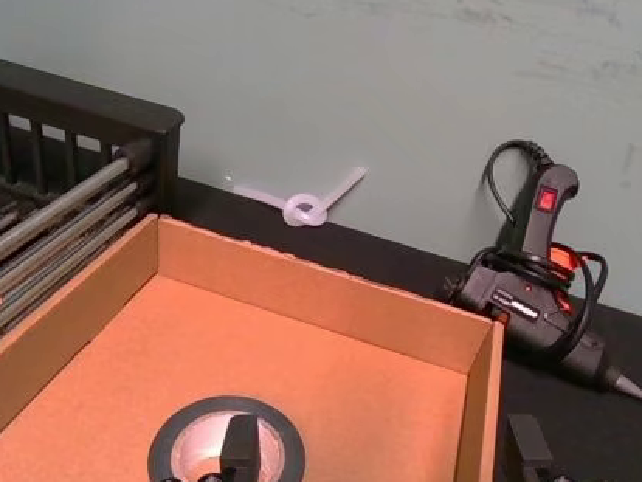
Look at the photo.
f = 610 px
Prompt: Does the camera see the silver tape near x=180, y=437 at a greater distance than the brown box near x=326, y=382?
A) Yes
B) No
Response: B

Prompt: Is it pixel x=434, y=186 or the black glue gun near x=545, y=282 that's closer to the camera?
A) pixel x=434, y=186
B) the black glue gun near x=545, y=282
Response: B

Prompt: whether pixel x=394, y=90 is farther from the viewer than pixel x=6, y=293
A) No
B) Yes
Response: B

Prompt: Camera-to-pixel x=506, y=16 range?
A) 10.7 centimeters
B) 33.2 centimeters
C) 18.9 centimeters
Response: B

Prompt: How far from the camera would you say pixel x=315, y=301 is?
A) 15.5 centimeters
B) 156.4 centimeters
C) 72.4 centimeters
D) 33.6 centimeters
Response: D

